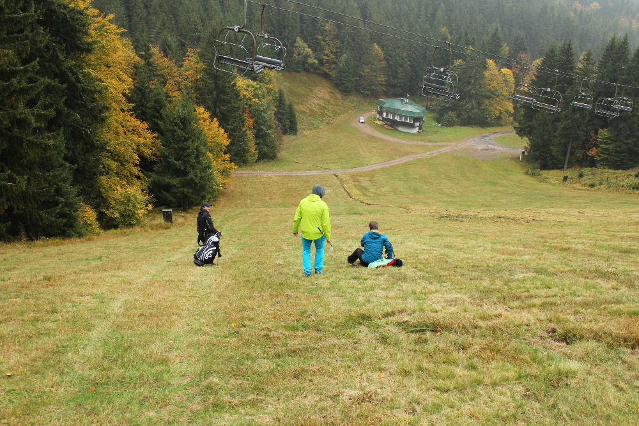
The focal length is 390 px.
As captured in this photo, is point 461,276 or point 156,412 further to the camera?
point 461,276

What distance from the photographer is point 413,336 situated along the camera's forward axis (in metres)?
7.19

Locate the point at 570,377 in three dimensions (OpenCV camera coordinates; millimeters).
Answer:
(3523, 2307, 5512)

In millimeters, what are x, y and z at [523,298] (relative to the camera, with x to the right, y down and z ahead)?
(4579, 1926, 8828)

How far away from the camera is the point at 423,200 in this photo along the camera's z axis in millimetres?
45062

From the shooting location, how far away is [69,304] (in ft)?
30.7

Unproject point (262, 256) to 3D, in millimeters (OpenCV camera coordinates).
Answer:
(-2384, 1812, 16359)

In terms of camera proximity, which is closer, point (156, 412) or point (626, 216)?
point (156, 412)

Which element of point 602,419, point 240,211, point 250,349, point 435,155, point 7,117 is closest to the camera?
point 602,419

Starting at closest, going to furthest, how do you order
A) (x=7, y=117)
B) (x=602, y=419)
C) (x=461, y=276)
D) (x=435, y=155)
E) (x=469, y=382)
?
(x=602, y=419), (x=469, y=382), (x=461, y=276), (x=7, y=117), (x=435, y=155)

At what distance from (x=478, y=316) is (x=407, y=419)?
353 cm

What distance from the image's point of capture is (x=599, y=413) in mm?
4734

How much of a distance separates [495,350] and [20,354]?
788cm

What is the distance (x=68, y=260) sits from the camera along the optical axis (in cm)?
1705

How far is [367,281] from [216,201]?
37.2 m

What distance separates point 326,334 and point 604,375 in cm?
433

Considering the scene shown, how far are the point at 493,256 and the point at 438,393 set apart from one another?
32.4 feet

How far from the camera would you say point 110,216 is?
2934cm

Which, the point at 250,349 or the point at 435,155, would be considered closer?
the point at 250,349

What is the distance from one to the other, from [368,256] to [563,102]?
58.2 m

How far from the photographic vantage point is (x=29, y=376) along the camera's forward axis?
594 centimetres

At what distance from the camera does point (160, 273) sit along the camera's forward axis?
44.1ft

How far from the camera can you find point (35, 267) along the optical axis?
15453 millimetres
